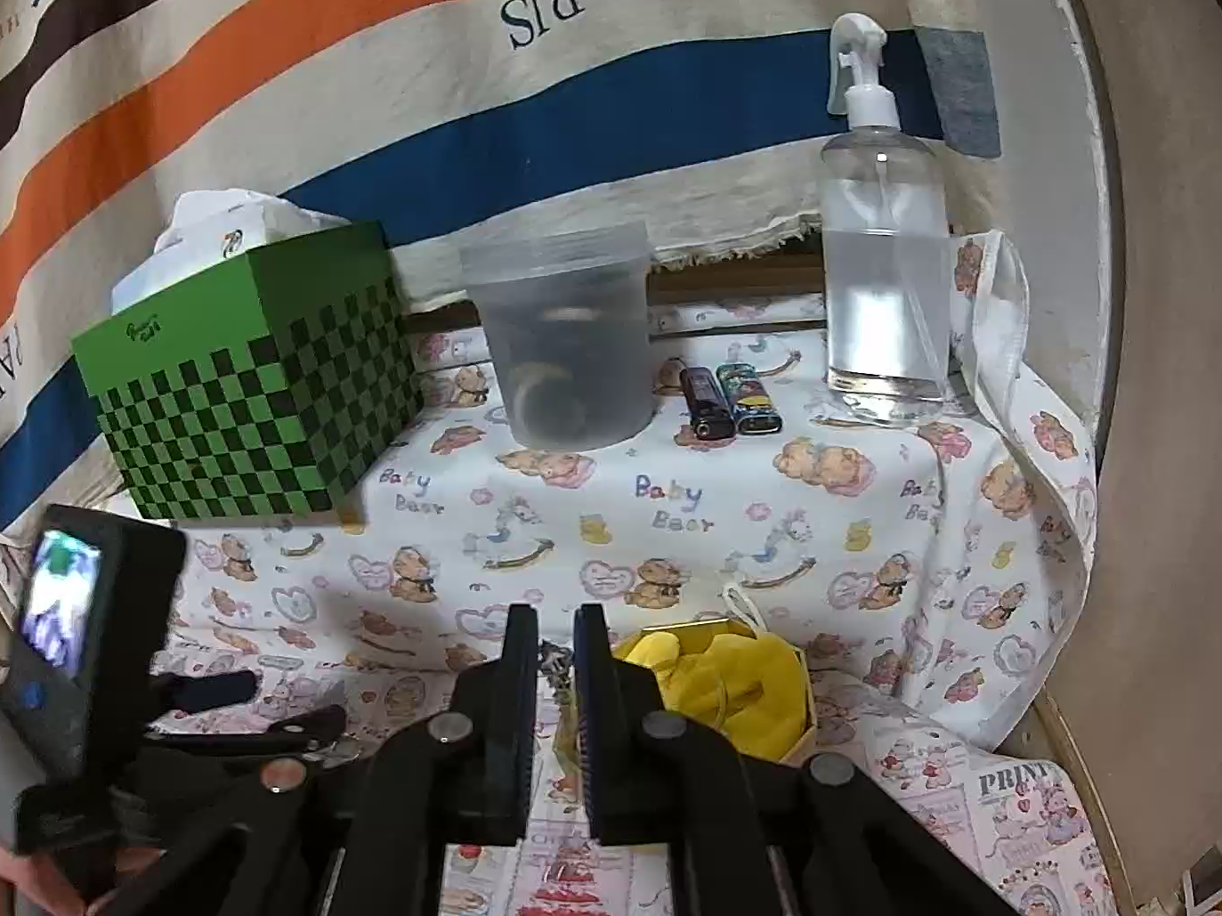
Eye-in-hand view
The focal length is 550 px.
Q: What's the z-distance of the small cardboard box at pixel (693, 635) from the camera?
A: 284 mm.
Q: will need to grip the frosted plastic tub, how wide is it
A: 77 mm.
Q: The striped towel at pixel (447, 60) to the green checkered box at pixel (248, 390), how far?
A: 215 mm.
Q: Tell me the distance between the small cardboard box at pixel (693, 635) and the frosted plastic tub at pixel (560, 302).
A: 187 mm.
